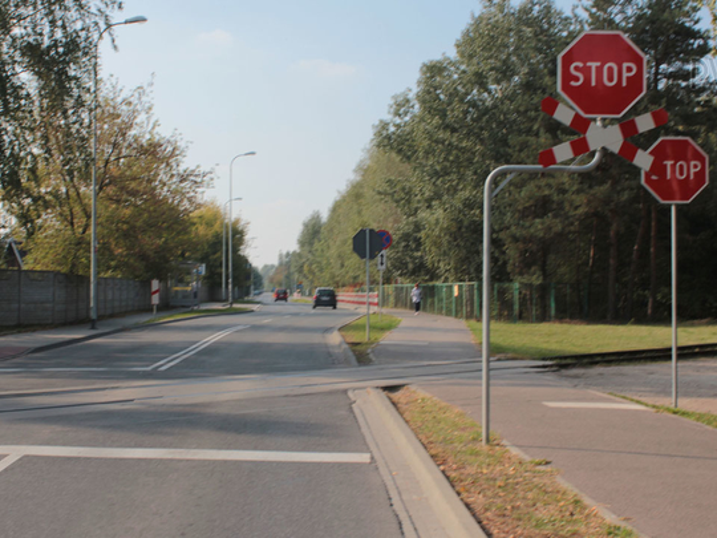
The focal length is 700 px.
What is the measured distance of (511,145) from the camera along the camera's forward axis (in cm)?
3104

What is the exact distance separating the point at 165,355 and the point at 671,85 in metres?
22.3

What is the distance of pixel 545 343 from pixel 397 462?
44.4ft

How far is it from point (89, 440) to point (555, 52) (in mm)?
30033

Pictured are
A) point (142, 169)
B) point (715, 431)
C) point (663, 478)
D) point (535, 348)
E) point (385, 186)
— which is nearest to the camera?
point (663, 478)

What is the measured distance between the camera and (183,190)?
117ft

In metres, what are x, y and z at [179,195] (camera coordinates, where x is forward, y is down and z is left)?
(35.61, -3.75, 9.18)

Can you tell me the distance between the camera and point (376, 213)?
180 ft

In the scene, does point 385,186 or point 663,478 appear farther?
point 385,186

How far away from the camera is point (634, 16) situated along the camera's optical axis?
2804cm

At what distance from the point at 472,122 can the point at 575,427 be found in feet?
92.8

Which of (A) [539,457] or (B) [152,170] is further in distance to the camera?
(B) [152,170]

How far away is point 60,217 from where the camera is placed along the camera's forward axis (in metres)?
29.9

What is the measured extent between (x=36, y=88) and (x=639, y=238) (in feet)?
78.7

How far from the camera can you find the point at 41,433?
7103mm

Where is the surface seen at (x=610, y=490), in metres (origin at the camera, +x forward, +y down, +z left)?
(5.00, 1.55, -1.76)

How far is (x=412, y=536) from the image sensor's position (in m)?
4.37

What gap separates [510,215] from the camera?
102ft

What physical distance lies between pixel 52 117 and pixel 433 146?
18.4m

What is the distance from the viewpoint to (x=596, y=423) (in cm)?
763

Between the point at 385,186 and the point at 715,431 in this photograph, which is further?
the point at 385,186

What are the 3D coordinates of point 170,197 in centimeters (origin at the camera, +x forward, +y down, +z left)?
(3493, -362, 948)

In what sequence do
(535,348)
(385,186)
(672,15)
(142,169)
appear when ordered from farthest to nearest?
(385,186) > (142,169) > (672,15) > (535,348)
